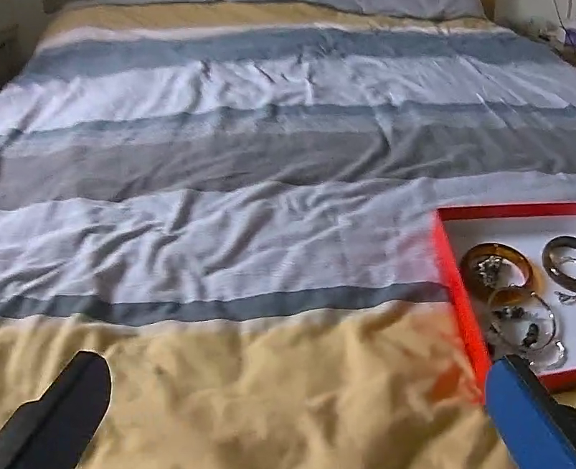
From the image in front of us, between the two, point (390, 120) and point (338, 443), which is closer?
point (338, 443)

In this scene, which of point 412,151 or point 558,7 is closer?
point 412,151

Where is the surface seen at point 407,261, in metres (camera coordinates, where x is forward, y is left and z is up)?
(0.418, -0.115, -0.026)

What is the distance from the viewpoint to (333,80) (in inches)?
33.66

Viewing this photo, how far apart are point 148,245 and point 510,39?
127.7cm

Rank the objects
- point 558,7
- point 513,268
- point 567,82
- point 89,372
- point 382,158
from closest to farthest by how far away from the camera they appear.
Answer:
1. point 89,372
2. point 513,268
3. point 382,158
4. point 567,82
5. point 558,7

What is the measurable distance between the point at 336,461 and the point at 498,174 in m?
0.431

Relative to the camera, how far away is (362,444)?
0.846 feet

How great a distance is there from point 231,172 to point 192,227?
11.4 centimetres

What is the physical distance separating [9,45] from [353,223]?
7.011 ft

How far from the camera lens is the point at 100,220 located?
48.7cm

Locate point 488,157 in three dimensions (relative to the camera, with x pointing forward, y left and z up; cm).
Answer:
(56.8, -28.0, 10.7)

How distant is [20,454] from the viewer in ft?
0.209

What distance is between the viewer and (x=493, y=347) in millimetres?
328

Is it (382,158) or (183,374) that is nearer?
(183,374)

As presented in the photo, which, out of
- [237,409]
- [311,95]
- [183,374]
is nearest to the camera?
[237,409]

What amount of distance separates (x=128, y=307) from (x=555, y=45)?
199.8cm

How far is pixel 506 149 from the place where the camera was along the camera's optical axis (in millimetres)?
584

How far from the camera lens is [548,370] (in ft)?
1.008

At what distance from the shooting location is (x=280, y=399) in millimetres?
297

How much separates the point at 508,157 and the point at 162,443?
0.554 meters

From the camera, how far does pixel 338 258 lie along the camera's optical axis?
0.420 metres

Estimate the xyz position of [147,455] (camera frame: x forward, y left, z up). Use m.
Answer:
(0.263, 0.096, -0.150)
